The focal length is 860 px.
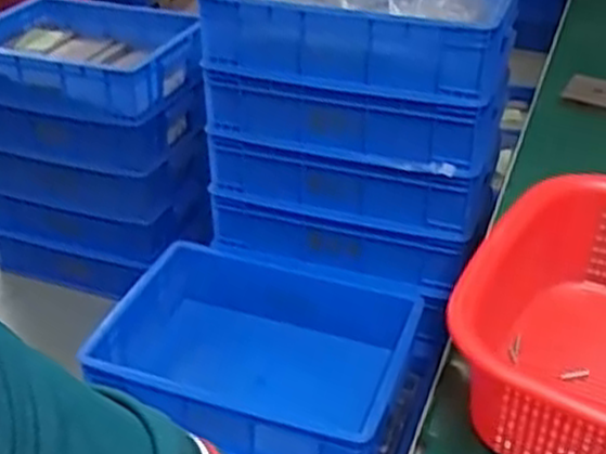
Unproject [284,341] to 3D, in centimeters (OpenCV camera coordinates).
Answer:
(-2.8, 17.7, 132.6)

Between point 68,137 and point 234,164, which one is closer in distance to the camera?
point 234,164

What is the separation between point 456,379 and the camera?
46.9cm

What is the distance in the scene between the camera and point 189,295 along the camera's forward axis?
1.34 meters

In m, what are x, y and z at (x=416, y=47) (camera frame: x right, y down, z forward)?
(0.143, -0.227, 1.077)

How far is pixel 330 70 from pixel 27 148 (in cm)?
68.8

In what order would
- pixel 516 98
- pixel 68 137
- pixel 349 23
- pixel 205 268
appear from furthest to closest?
pixel 516 98 > pixel 68 137 > pixel 205 268 > pixel 349 23

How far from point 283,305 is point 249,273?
7.2cm

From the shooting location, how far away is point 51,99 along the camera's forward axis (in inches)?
59.02

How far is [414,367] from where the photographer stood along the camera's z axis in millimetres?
1310

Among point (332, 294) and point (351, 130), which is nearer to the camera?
point (351, 130)

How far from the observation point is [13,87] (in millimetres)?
1514

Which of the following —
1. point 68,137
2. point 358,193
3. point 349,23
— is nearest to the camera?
point 349,23

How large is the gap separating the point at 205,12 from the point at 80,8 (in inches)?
25.10

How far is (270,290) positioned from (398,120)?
0.36 m

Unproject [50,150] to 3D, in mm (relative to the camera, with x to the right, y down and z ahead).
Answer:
(-459, -140, 1547)

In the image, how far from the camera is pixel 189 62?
1.58 m

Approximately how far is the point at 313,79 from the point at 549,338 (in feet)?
2.37

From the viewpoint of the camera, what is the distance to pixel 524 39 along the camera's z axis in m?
2.69

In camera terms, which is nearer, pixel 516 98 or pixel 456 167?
pixel 456 167

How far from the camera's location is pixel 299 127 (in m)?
1.21

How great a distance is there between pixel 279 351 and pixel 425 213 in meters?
0.32

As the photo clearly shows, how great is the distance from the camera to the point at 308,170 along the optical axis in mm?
1229
